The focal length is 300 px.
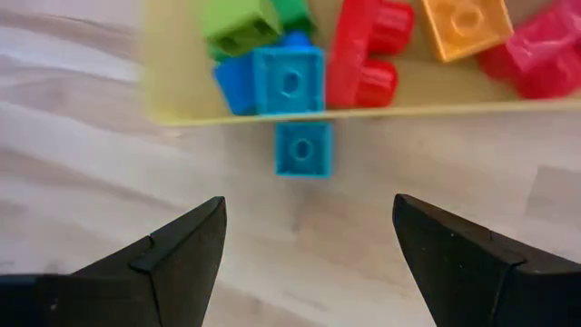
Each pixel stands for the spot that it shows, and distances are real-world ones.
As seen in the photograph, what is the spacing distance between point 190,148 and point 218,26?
0.110m

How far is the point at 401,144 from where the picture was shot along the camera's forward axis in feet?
0.591

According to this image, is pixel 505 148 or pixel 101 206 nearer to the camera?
pixel 505 148

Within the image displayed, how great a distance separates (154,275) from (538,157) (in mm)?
191

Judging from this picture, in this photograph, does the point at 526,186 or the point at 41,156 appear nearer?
the point at 526,186

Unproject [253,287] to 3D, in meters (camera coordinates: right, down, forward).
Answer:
(-0.026, 0.091, 0.218)

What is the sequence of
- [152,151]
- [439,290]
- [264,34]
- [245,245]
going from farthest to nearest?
[152,151], [245,245], [264,34], [439,290]

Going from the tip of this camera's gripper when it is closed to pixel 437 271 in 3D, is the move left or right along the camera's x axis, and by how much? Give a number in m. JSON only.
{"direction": "right", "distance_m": 0.031}

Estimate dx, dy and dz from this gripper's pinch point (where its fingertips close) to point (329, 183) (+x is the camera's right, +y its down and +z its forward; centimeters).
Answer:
(1.5, -0.5, 8.7)

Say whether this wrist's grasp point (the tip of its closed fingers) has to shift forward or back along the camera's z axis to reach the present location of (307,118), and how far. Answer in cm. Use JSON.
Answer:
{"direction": "forward", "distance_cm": 5.3}

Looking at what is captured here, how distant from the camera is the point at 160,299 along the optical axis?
6.1 centimetres

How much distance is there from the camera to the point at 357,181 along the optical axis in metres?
0.190

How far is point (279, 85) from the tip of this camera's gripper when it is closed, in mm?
73

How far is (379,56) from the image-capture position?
0.176m

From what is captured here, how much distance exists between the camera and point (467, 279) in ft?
0.233

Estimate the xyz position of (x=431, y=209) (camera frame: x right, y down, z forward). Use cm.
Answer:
(4.5, 1.4, 9.3)

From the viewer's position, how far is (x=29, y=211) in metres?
0.292

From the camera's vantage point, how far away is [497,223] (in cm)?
16.7

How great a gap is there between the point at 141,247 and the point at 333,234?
0.146 meters

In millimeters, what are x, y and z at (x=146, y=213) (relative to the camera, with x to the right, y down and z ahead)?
(-118, 41, 245)

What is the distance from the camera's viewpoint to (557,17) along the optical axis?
12.4 centimetres

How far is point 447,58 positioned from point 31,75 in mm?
353

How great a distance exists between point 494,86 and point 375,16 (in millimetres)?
77

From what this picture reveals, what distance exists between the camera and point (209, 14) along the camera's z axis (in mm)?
145

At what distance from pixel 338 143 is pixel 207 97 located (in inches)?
4.06

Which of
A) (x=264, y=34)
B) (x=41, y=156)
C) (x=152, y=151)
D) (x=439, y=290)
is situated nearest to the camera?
(x=439, y=290)
